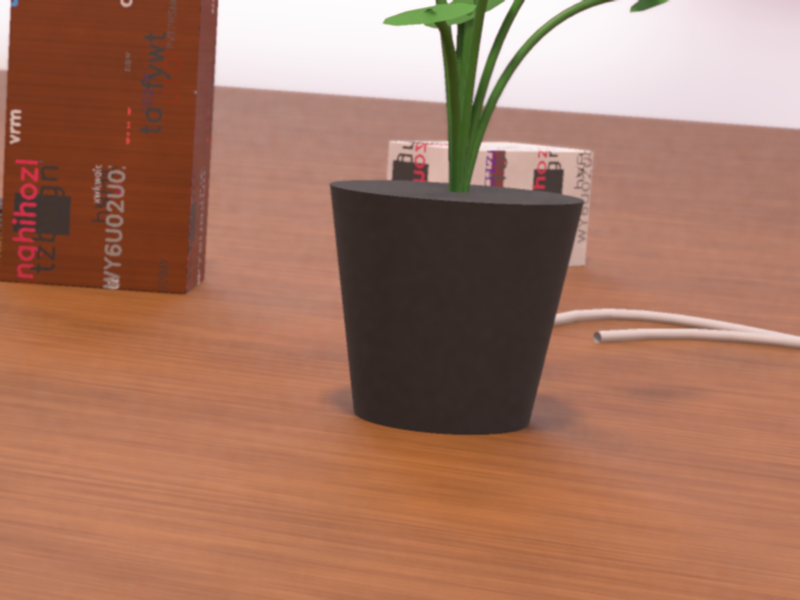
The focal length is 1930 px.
Operator: Please determine whether the point at (442, 185) is closer to the camera than the point at (212, 202).
A. Yes
B. No
Robot: A.
Operator: The point at (772, 289): less than 2000 millimeters from camera?
A. Yes
B. No
Robot: A.
Operator: Are the camera and the point at (128, 170) separated by more than 2000 millimeters?
A. Yes
B. No
Robot: B.
Operator: How far does the point at (528, 507) lie from the point of view of this shot?
A. 1172 millimeters
B. 592 millimeters
Robot: B.
